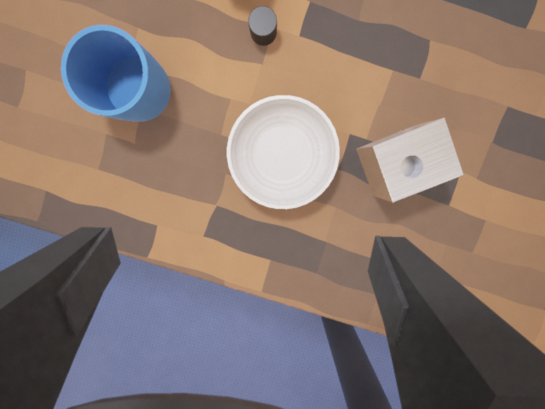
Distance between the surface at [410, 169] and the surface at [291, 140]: 11.2 centimeters
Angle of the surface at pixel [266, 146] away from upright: 90°
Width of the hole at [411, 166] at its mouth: 1.9 centimeters
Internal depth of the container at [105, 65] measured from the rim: 6.1 centimeters
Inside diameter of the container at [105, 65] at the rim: 6.0 centimeters
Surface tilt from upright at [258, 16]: 90°
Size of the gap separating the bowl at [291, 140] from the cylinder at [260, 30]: 5.4 centimeters
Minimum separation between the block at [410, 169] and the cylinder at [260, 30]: 13.0 centimeters
